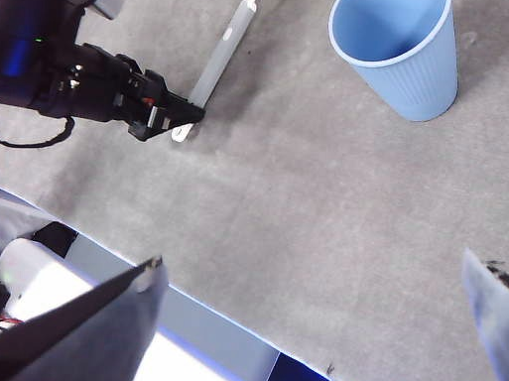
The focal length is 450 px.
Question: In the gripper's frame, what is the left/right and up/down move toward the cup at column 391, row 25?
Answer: Right 5.8 cm, up 6.0 cm.

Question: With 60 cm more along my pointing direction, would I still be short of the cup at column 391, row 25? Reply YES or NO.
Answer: NO.

